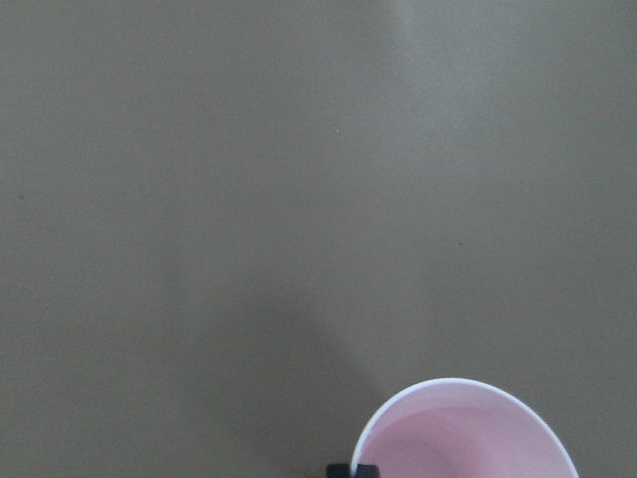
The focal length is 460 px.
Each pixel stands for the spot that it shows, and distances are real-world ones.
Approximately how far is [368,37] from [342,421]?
0.241 meters

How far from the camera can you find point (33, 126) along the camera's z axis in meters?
0.262

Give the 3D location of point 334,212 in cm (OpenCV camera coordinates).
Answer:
(0.9, -1.7, 27.1)

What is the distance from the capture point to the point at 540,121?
308 millimetres

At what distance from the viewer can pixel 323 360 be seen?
247 mm

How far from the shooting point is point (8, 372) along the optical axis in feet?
0.741

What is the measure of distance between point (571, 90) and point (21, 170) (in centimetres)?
35.1

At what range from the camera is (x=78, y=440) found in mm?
222

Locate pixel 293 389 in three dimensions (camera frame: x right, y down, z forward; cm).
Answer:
(-1.3, 7.7, 24.1)

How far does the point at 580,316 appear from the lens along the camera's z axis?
0.899 feet

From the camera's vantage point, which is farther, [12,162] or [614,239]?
[614,239]

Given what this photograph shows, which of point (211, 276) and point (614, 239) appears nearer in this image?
point (211, 276)

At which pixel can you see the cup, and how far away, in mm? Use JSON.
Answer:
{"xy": [468, 438], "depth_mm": 207}

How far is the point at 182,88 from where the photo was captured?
0.281m

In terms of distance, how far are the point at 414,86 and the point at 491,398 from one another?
20.2 cm

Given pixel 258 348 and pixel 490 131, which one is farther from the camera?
pixel 490 131

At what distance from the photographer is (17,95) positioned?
26.6 cm
